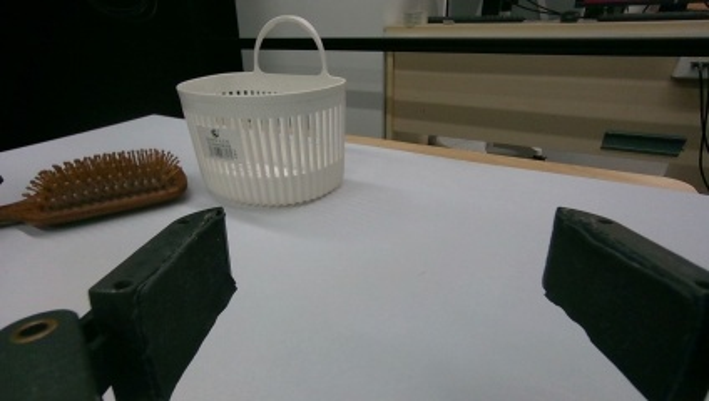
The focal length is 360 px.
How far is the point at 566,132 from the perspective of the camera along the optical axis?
1289 millimetres

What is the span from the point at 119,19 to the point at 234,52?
0.410m

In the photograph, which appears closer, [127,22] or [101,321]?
[101,321]

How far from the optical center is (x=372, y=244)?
0.890 ft

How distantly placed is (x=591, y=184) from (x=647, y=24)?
1090 mm

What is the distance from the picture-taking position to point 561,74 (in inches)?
47.71

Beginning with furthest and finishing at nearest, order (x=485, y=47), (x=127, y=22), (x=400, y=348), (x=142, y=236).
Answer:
(x=127, y=22), (x=485, y=47), (x=142, y=236), (x=400, y=348)

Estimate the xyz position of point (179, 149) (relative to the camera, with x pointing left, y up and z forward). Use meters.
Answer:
(0.234, 0.068, 0.487)

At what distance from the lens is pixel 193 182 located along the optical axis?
382mm

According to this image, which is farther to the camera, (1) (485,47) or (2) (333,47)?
(2) (333,47)

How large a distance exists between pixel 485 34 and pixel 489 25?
112mm

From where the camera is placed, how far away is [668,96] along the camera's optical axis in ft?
3.644

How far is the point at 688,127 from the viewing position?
1.122m

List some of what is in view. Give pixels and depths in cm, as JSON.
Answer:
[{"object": "basket", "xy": [263, 142], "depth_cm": 29.9}, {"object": "hairbrush", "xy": [101, 189], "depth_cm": 31.1}]

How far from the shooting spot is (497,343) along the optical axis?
18.6cm

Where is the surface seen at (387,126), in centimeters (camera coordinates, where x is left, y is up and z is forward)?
(-14.4, 31.9, 156.4)

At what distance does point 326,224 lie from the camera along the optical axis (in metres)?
0.298

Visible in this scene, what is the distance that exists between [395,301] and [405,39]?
1.056m
